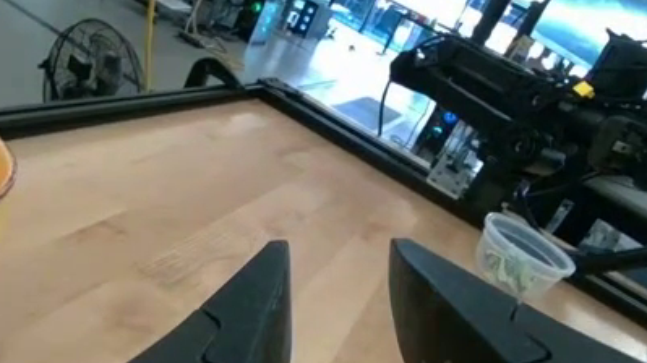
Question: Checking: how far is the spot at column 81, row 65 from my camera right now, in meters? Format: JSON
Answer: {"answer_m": 1.701}

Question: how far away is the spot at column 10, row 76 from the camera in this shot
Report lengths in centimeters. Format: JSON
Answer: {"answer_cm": 245.2}

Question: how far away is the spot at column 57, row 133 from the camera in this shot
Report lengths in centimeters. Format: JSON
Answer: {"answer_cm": 44.6}

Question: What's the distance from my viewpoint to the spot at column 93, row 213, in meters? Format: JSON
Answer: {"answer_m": 0.374}

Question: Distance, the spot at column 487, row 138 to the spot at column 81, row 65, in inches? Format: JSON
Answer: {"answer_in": 57.4}

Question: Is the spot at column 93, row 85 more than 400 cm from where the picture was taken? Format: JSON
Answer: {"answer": false}

